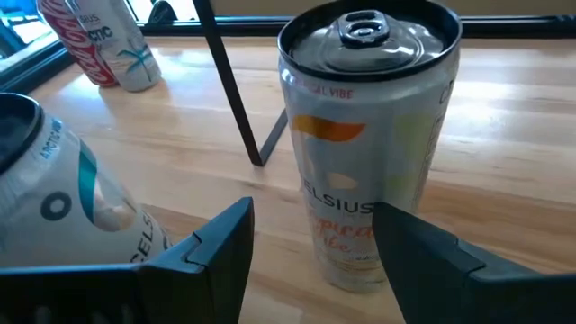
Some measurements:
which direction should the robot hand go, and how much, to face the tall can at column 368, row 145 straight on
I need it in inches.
right by 0.5, up by 1.1
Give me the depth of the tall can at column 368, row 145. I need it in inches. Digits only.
3.6
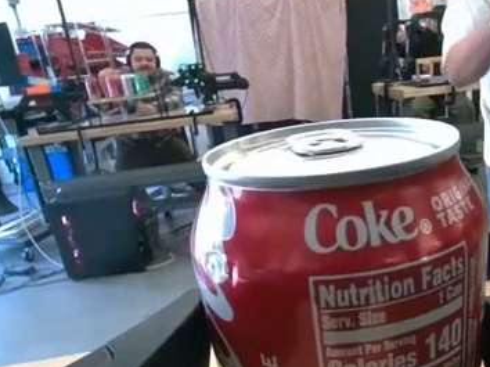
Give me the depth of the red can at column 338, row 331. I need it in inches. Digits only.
3.0
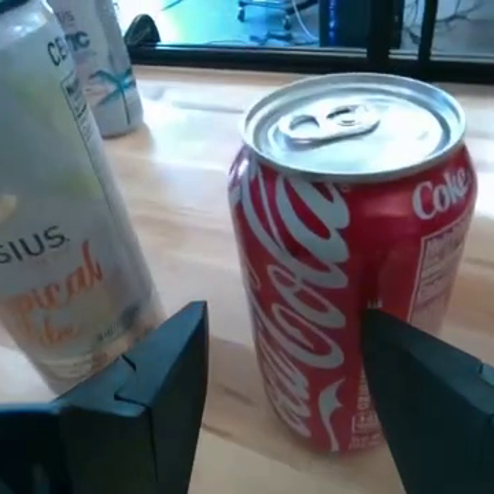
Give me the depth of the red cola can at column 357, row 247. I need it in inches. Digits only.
3.8
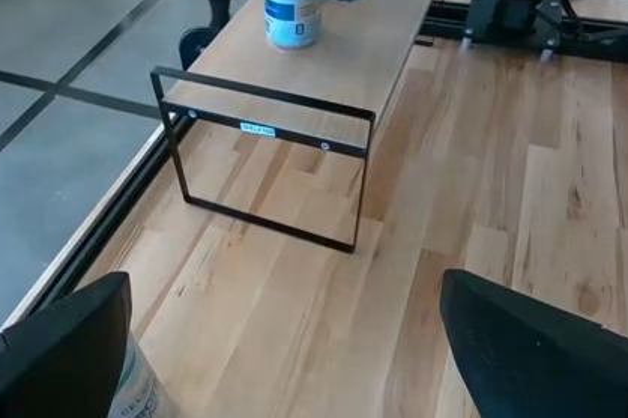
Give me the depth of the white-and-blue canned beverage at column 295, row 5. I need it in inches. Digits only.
17.8
